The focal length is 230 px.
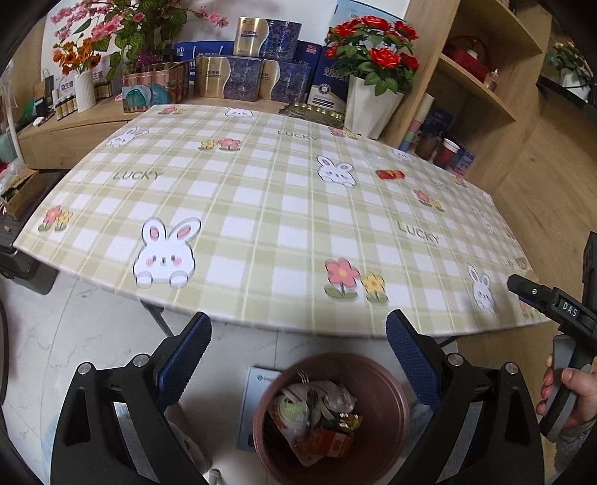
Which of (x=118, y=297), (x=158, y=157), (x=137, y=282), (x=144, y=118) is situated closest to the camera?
(x=137, y=282)

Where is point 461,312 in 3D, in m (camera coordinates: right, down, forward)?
(0.237, 0.093, 0.260)

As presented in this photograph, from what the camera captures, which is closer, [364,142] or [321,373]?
[321,373]

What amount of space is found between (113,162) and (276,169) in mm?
304

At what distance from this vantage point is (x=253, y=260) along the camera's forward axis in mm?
241

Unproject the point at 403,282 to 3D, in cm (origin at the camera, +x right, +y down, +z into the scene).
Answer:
(13.6, 4.5, 26.8)

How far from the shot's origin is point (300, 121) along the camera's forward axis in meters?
0.542

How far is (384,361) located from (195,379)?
61.4cm

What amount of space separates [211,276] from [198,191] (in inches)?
5.47

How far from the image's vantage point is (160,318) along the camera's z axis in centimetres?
41.4

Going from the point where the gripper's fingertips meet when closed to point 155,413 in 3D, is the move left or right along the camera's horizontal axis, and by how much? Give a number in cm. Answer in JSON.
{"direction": "left", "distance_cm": 3.8}

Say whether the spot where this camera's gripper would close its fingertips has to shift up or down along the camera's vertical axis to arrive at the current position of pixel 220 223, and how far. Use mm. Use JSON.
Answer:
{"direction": "up", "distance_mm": 64}

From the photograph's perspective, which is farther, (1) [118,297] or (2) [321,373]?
(1) [118,297]

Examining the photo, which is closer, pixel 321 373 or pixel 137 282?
pixel 137 282

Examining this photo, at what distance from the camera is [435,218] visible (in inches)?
15.63

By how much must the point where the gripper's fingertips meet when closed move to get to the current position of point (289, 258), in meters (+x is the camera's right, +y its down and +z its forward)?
(-0.008, -0.023, 0.122)

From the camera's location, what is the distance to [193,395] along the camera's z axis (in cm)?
49.7

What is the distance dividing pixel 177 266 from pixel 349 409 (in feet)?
1.381

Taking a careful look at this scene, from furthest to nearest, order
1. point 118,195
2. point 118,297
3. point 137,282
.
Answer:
point 118,297 → point 118,195 → point 137,282

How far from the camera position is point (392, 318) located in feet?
0.343

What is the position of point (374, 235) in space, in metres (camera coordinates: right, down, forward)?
(0.109, -0.017, 0.312)

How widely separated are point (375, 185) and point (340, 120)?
46.3 centimetres

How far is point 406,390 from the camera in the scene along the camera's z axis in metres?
0.622

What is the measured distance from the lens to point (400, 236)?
327 millimetres

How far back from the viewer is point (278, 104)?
715 millimetres

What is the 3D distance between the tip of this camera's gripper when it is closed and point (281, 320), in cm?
8.2

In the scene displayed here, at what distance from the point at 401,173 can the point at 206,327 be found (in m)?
0.509
